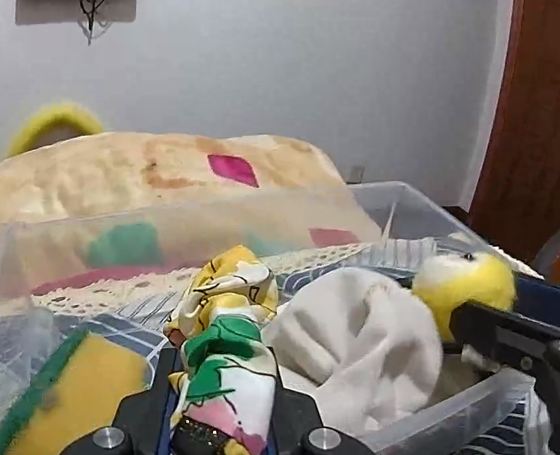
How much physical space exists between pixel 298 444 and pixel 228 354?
3.2 cm

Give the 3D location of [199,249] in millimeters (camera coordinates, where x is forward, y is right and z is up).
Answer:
(240, -48, -13)

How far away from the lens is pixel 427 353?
5.58 inches

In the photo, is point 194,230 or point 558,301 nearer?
point 558,301

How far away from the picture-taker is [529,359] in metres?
0.112

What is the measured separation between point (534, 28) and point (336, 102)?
129.8 centimetres

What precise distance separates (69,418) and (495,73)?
8.349 ft

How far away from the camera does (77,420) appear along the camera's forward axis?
0.292 ft

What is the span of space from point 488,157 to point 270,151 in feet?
6.171

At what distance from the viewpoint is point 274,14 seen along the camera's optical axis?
142.7 centimetres

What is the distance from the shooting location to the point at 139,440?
73 millimetres

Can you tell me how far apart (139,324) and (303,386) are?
0.129 m

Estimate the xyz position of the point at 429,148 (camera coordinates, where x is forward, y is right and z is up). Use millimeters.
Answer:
(2098, 822, 436)

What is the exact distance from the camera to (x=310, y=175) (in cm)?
81.4

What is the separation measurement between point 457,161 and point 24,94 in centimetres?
221.2

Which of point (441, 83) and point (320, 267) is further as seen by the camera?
point (441, 83)

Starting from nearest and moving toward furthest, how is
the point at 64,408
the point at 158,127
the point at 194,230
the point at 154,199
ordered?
the point at 64,408
the point at 194,230
the point at 154,199
the point at 158,127

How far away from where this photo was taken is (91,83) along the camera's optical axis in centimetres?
126.4

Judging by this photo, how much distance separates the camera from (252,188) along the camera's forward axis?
0.702 m

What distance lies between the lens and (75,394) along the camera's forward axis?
97 mm

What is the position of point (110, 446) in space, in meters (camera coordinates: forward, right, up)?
(0.067, -0.032, -0.043)

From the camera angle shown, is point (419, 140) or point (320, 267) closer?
point (320, 267)

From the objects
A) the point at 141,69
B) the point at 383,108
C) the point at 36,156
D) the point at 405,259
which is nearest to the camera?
the point at 405,259
